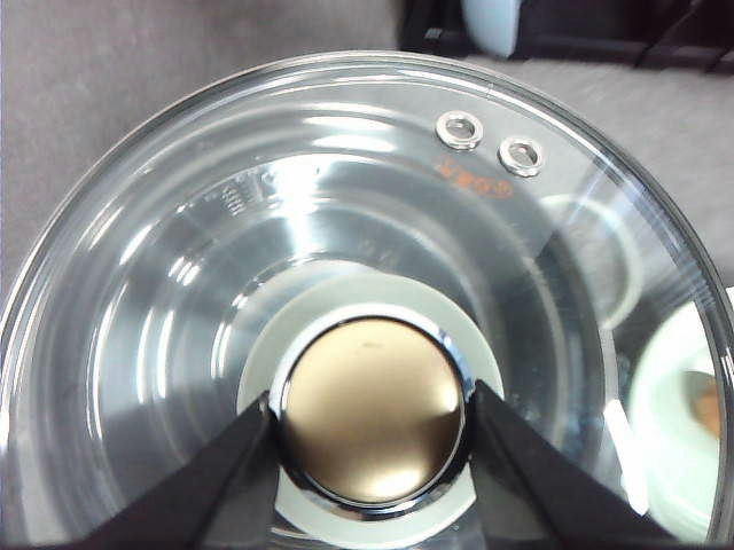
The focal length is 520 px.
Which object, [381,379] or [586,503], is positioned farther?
[381,379]

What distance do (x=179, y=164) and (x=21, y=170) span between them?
0.239 metres

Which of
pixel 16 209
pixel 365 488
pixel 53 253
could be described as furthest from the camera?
pixel 16 209

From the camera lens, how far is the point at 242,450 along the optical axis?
93mm

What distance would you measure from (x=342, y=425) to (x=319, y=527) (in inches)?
1.41

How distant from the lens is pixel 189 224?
19.4 cm

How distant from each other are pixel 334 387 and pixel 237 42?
1.093ft

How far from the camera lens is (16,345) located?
166mm

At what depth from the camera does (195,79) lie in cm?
36.5

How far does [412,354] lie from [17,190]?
344 mm

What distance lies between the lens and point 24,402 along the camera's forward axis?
16.7 centimetres

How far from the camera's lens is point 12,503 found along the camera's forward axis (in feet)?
0.527

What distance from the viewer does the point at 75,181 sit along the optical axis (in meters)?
0.350

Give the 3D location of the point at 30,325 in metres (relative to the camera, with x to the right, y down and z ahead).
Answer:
(-0.113, 0.017, 0.168)

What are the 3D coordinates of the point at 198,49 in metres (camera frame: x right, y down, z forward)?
(-0.129, -0.158, 0.369)

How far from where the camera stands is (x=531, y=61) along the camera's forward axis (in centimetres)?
40.7
